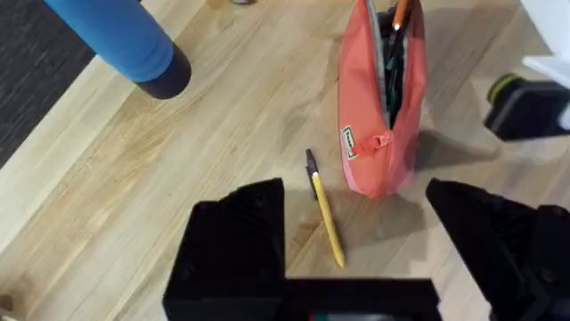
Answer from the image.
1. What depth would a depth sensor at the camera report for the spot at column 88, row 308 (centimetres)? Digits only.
40.8
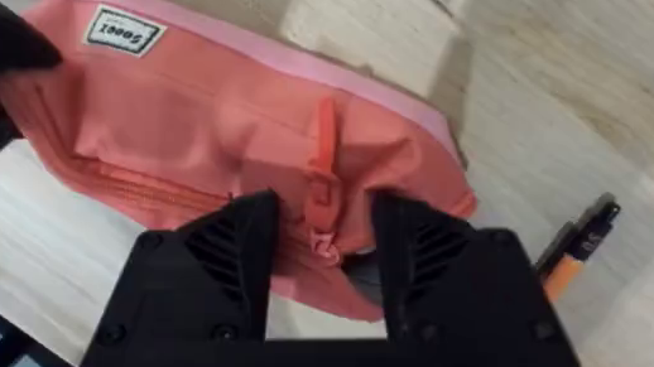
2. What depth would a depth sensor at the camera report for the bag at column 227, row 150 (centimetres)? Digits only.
21.2
